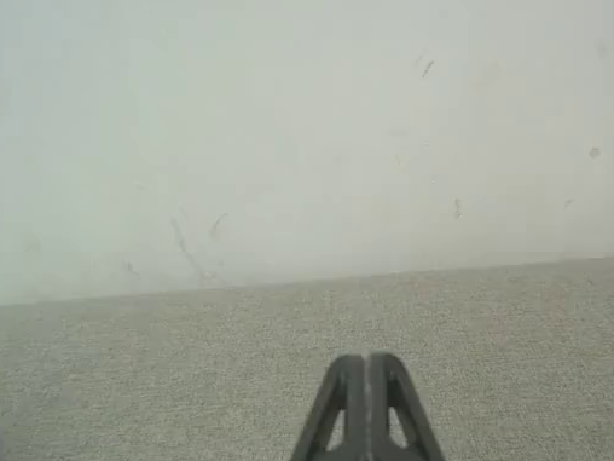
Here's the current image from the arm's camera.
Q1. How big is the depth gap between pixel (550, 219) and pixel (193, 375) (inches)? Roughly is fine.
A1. 8

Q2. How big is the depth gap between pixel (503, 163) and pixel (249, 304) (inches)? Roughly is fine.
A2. 4

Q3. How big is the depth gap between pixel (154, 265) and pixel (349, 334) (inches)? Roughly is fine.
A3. 9

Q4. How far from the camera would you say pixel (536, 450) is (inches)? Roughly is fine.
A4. 10

